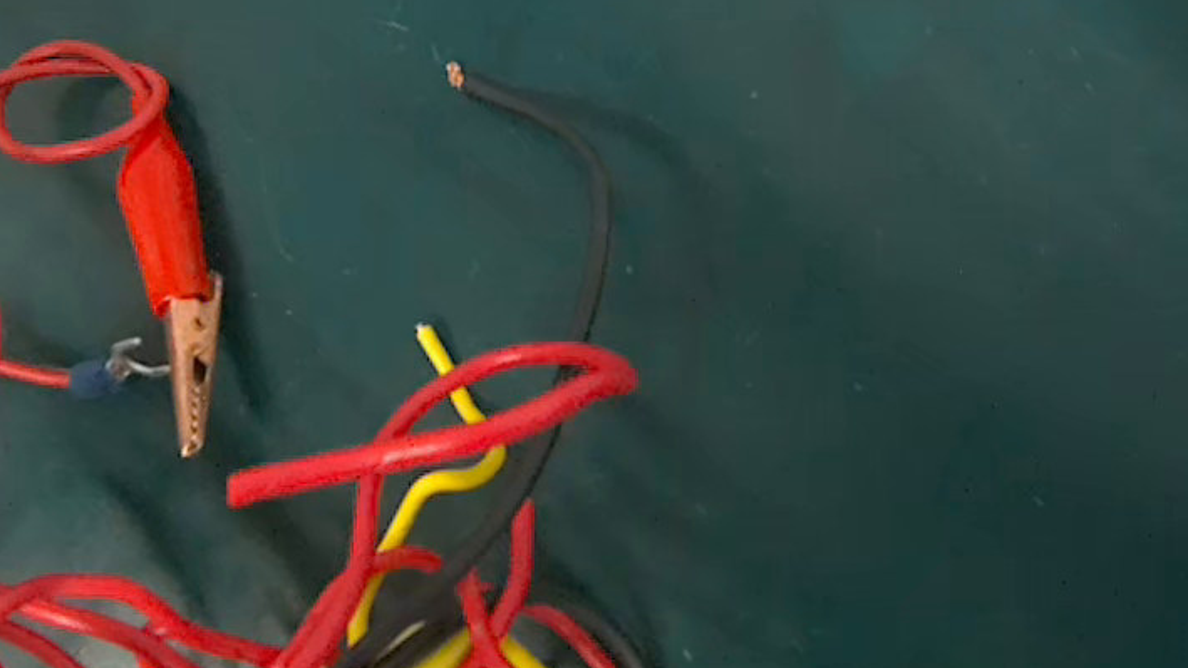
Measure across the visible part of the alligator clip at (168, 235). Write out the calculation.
Physical size ≈ 5.3 cm
Edges: (141, 122), (209, 402)
Apparent size = √((209 − 141)² + (402 − 122)²) = 288 px
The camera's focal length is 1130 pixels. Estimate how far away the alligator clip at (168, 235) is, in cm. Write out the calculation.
Depth = focal length × physical size / apparent size = 1130 × 5.3 / 288 = 20.8 cm
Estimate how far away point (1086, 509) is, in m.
0.170
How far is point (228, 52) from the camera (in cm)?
22.6
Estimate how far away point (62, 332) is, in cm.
21.9
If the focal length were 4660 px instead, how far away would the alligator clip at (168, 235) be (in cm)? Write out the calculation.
Depth = focal length × physical size / apparent size = 4660 × 5.3 / 288 = 85.8 cm
